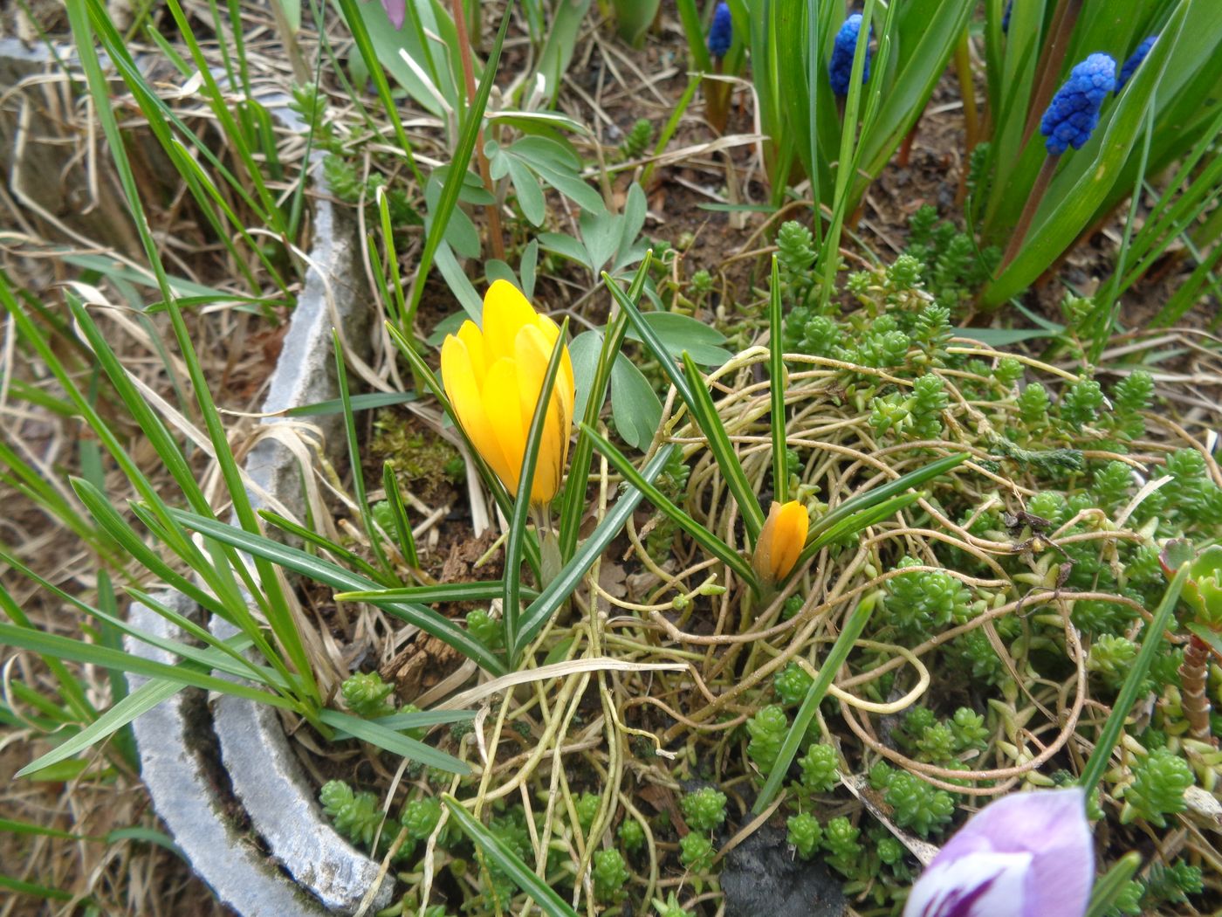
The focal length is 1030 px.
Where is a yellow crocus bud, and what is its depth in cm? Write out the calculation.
Pixel: (510, 388)
Opposite edges: (488, 290), (537, 503)
Apparent size = sqrt((537 - 488)**2 + (503 - 290)**2) = 219 px
True size ~ 4.2 cm
Distance = focal length * true size / apparent size = 1030 * 4.2 / 219 = 19.8 cm
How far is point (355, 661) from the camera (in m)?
0.249
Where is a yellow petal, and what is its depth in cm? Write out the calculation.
Pixel: (553, 418)
Opposite edges: (529, 326), (552, 497)
Apparent size = sqrt((552 - 529)**2 + (497 - 326)**2) = 173 px
True size ~ 3.4 cm
Distance = focal length * true size / apparent size = 1030 * 3.4 / 173 = 20.2 cm
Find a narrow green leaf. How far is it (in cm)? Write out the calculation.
Pixel: (525, 494)
Opposite edges: (511, 665), (565, 320)
Apparent size = sqrt((565 - 511)**2 + (665 - 320)**2) = 349 px
True size ~ 6.8 cm
Distance = focal length * true size / apparent size = 1030 * 6.8 / 349 = 20.1 cm
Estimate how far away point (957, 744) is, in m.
0.213
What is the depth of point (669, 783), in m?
0.225
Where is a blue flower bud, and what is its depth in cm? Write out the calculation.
Pixel: (1078, 104)
Opposite edges: (1050, 153), (1108, 55)
Apparent size = sqrt((1108 - 1050)**2 + (153 - 55)**2) = 114 px
True size ~ 2.6 cm
Distance = focal length * true size / apparent size = 1030 * 2.6 / 114 = 23.5 cm
